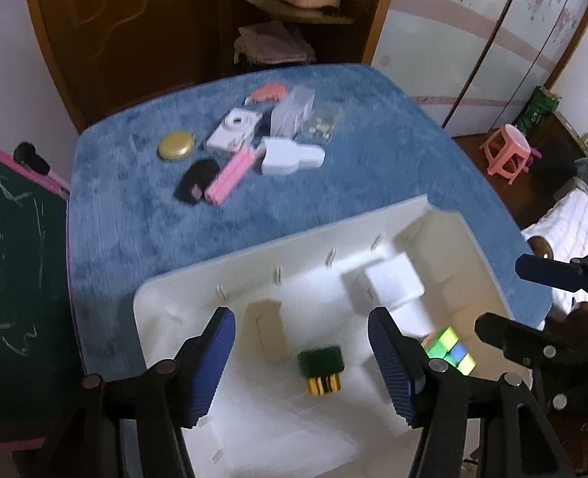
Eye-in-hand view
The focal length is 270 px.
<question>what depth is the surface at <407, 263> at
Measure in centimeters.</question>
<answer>26.7 centimeters</answer>
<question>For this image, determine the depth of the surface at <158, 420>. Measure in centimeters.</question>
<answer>5.1 centimeters</answer>
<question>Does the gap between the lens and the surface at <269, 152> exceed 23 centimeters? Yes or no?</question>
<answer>Yes</answer>
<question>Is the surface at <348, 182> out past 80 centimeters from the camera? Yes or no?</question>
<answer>No</answer>
